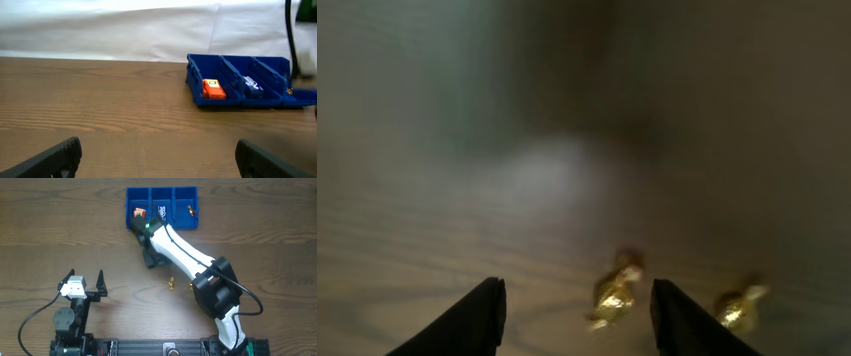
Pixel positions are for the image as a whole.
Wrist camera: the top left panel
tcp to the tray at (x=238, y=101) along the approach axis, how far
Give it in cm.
25 centimeters

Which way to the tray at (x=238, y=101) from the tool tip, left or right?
right

